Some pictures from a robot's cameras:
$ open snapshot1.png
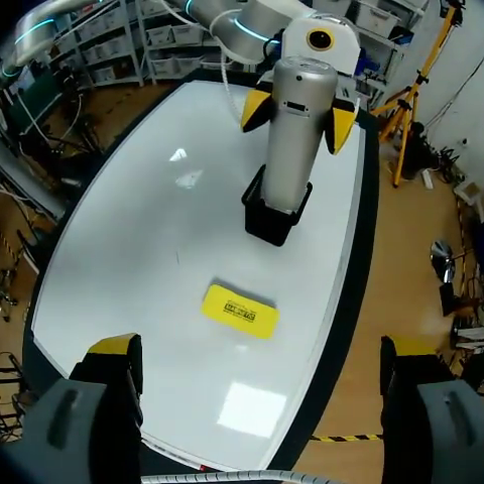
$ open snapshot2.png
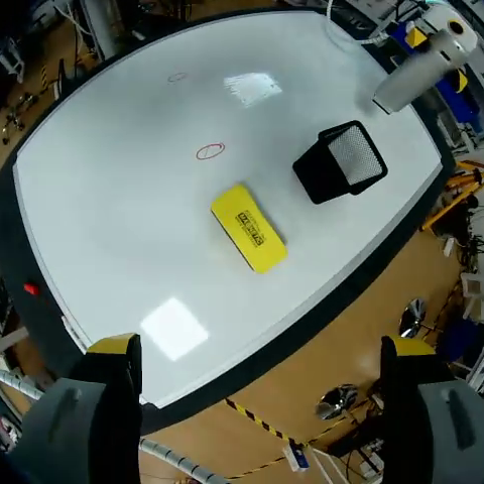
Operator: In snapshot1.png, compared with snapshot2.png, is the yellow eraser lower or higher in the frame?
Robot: lower
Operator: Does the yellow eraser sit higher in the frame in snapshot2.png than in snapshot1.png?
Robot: yes
